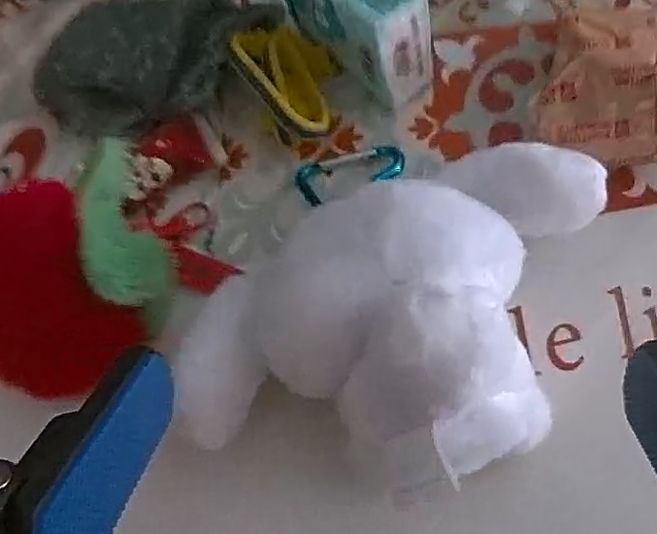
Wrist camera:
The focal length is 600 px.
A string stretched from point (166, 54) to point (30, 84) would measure 12 cm.
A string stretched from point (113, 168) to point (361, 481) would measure 14 cm.
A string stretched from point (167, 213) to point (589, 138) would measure 17 cm.
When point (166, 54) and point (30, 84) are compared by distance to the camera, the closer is point (166, 54).
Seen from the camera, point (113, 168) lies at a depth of 20 cm.
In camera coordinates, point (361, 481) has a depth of 19 cm.
